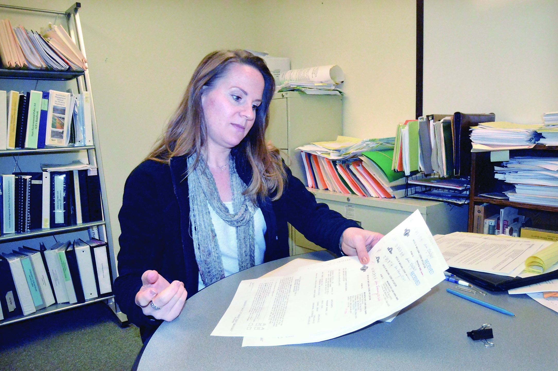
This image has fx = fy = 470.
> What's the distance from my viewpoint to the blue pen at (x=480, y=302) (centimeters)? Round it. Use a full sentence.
The range from the camera to the blue pen at (x=480, y=302) is 85 centimeters.
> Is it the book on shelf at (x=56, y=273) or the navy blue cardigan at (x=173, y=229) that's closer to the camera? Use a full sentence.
Depth-wise, of the book on shelf at (x=56, y=273) and the navy blue cardigan at (x=173, y=229), the nearer is the navy blue cardigan.
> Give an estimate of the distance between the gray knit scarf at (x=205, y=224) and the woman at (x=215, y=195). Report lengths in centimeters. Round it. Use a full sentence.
The actual distance between the gray knit scarf at (x=205, y=224) and the woman at (x=215, y=195) is close to 8 centimeters.
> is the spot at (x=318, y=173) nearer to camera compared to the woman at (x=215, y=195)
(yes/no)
No.
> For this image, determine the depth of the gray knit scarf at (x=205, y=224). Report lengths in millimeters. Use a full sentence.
The z-distance from the camera to the gray knit scarf at (x=205, y=224) is 1208 millimeters.
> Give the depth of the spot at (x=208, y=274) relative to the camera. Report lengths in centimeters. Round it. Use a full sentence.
The distance between the lens and the spot at (x=208, y=274) is 120 centimeters.
